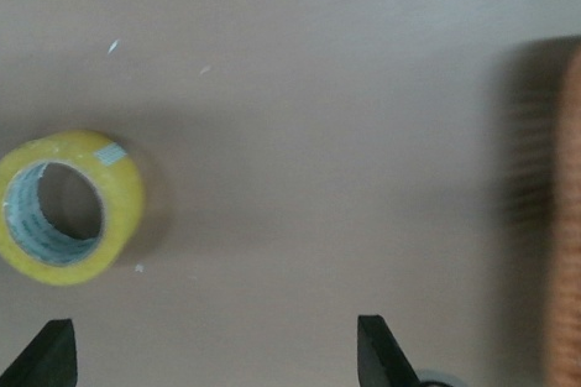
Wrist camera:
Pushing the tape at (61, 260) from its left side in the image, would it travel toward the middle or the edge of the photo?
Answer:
The middle.
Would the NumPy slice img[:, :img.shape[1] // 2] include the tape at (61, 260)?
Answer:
Yes.
